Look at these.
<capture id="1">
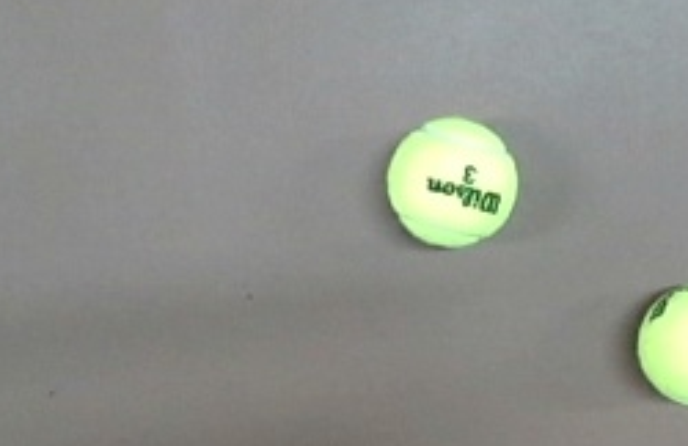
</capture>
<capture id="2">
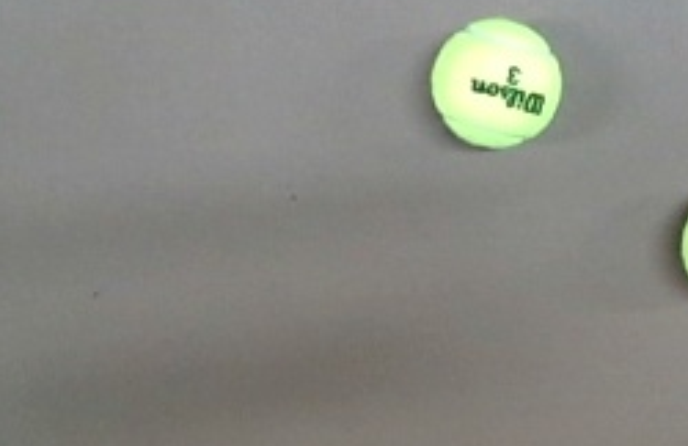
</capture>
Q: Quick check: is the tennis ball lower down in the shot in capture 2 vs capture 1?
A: No.
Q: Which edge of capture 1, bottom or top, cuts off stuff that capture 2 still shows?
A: Bottom.
